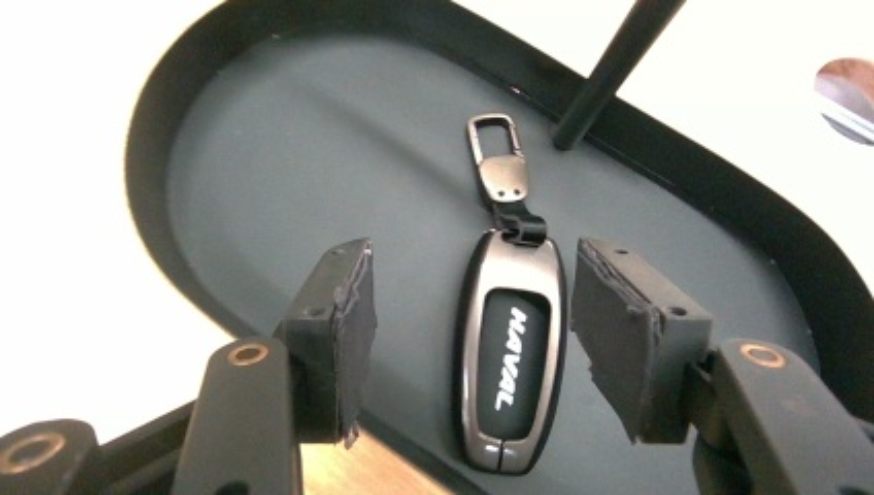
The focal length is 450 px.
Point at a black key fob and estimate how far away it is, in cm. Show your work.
Position in the image: (512, 314)
Endpoints: (461, 346), (561, 361)
Size in pixels = √((561 - 461)² + (361 - 346)²) = 101 px
Physical size ≈ 3.6 cm
Distance = focal length × physical size / size in pixels = 450 × 3.6 / 101 = 16.0 cm
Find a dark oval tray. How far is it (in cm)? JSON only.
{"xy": [299, 153], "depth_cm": 19.8}
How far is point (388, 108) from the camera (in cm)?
20.5
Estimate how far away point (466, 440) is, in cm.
16.0
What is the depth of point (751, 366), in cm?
6.2
